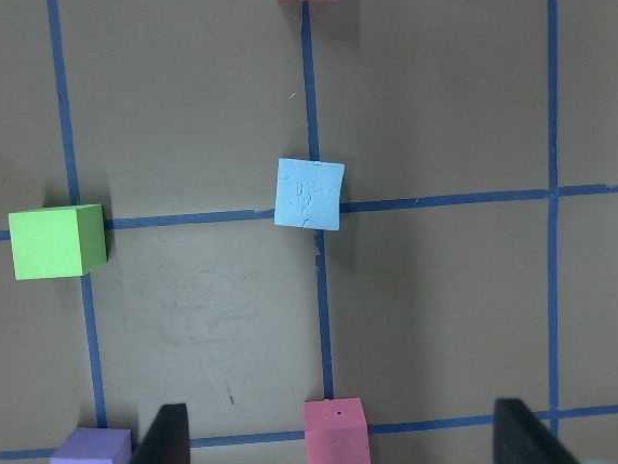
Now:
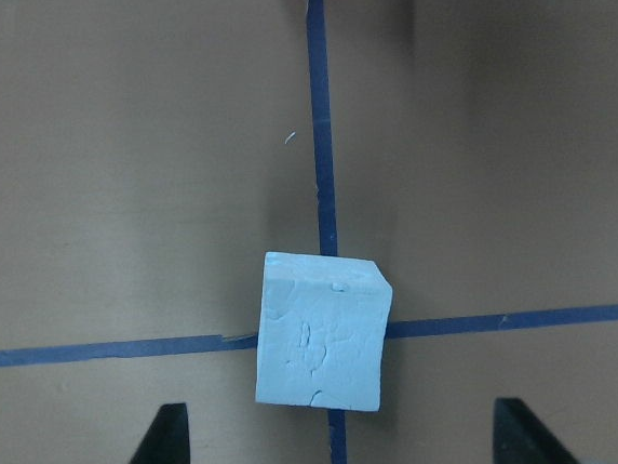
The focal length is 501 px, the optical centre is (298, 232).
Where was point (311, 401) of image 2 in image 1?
[303, 225]
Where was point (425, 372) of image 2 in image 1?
[371, 233]
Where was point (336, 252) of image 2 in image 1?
[318, 159]
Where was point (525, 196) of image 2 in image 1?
[424, 128]
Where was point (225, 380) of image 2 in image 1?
[255, 236]
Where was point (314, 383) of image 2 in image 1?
[305, 215]
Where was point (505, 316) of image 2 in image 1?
[416, 199]
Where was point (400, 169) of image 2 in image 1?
[353, 113]
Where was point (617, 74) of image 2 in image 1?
[473, 59]
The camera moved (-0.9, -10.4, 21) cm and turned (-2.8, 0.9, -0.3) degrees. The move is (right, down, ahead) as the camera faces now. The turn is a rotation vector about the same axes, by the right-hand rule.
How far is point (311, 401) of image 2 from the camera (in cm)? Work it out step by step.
In image 1: (303, 225)
Lens distortion: small
With the camera's turn undone = (303, 225) rotated by (2.8, -0.9, 0.3) degrees = (295, 200)
Shift in y = 200 − 401 = -201 px
Pixels from centre = 200 − 232 = -32 px
Depth = (focal length × move down − pixels from centre × move ahead) / shift = (501 × (-10.4) − (-32) × 21) / (-201) = (-5210.4 − (-672)) / (-201) = -4538.4 / (-201) = 22.6 cm
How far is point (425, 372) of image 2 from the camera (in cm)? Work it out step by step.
In image 1: (371, 233)
Lens distortion: small
With the camera's turn undone = (371, 233) rotated by (2.8, -0.9, 0.3) degrees = (363, 209)
Shift in y = 209 − 372 = -163 px
Pixels from centre = 209 − 232 = -23 px
Depth = (focal length × move down − pixels from centre × move ahead) / shift = (501 × (-10.4) − (-23) × 21) / (-163) = (-5210.4 − (-483)) / (-163) = -4727.4 / (-163) = 29.0 cm
